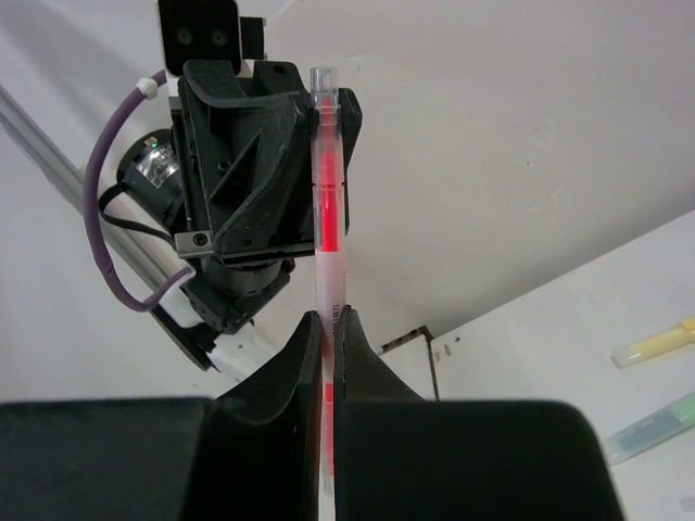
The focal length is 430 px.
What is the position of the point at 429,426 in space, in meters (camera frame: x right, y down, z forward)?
(0.006, 0.012, 0.033)

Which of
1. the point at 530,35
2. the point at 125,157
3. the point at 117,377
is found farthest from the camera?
the point at 117,377

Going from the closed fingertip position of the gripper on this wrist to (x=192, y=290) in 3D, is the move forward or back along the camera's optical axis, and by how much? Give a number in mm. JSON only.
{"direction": "forward", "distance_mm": 165}

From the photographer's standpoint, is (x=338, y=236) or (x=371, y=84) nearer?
(x=338, y=236)

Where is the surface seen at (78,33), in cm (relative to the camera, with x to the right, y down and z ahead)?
(-41.7, -35.5, 65.3)

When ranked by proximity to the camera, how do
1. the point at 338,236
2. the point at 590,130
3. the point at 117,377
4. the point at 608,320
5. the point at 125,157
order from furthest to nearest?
the point at 117,377
the point at 590,130
the point at 608,320
the point at 125,157
the point at 338,236

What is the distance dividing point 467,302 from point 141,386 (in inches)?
27.43

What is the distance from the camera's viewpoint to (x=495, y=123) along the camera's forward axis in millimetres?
621

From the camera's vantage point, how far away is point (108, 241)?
2.215 ft

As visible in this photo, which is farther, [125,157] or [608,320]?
[608,320]

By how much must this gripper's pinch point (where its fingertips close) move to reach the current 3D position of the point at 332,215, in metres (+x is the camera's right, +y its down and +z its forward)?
(0.000, -0.034, -0.020)

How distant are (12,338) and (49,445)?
1.106m

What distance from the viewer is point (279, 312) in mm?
781

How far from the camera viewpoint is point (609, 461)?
1.291 feet

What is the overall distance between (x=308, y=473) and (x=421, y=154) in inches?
24.55

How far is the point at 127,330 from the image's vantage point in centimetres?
85.5

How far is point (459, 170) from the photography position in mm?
654

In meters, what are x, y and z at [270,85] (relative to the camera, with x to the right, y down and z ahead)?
(-0.038, -0.086, 0.205)

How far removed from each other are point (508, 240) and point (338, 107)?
0.622 metres

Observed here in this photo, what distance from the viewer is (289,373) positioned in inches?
3.54

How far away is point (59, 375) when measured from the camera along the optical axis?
91.8 centimetres

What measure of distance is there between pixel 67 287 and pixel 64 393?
0.914ft

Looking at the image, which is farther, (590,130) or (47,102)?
(47,102)

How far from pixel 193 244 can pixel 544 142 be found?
0.586 metres

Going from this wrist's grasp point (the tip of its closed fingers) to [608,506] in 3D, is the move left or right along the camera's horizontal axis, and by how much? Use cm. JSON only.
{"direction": "right", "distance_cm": 2.3}

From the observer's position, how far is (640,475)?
0.371 metres

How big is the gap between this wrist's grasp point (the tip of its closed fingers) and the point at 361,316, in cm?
63.0
